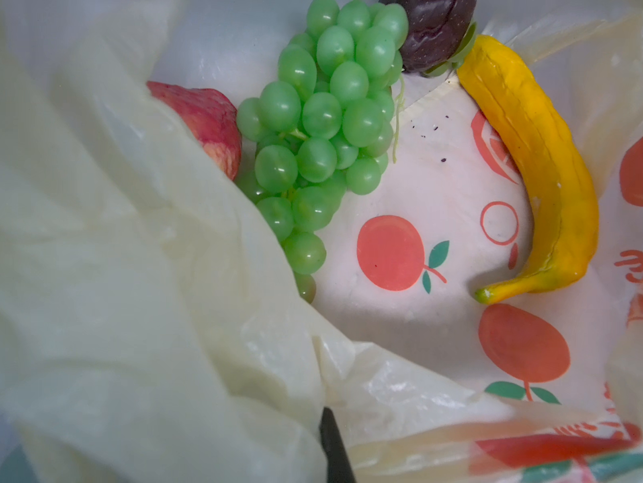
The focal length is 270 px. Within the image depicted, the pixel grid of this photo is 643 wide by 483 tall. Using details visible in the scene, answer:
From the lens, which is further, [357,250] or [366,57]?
[357,250]

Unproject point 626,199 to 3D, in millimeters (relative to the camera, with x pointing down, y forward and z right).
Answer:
(-21, 148, 163)

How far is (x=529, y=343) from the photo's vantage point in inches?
6.07

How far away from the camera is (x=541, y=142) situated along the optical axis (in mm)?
169

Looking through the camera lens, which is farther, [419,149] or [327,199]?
[419,149]

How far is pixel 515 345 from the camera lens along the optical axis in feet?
0.507

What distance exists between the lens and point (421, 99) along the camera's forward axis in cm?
19.6

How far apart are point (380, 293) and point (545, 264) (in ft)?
0.306

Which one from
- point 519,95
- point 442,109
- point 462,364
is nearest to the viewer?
point 462,364

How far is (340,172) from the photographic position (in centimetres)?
13.9

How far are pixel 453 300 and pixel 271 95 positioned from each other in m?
0.141

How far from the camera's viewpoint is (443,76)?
0.203 m

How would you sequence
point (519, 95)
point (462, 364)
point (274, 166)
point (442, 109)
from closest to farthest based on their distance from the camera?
point (274, 166), point (462, 364), point (519, 95), point (442, 109)

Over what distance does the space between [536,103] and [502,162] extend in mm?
39

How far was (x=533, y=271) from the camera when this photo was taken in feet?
0.507

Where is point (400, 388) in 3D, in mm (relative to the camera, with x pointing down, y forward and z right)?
(47, 89, 27)

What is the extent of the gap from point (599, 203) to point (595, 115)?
0.159ft

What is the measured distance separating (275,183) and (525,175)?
0.555 ft

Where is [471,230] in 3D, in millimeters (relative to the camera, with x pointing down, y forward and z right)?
(-6, 177, 97)

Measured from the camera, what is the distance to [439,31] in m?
0.159

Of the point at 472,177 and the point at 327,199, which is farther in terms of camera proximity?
the point at 472,177

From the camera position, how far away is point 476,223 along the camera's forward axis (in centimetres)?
18.0

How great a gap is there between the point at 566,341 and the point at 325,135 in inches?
6.63
